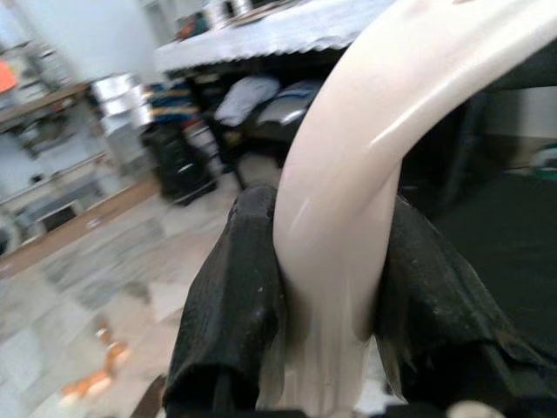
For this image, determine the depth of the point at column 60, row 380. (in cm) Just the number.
105.1
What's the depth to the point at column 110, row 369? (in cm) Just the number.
102.9
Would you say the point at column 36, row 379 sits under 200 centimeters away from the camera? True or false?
True
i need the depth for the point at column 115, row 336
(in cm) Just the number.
113.5
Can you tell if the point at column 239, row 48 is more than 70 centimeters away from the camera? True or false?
True
